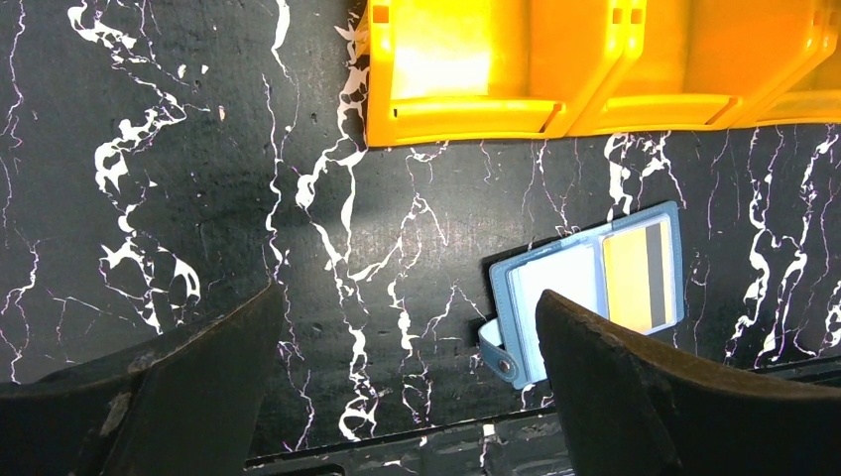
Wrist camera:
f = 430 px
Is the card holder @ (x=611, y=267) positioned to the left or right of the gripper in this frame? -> Right.
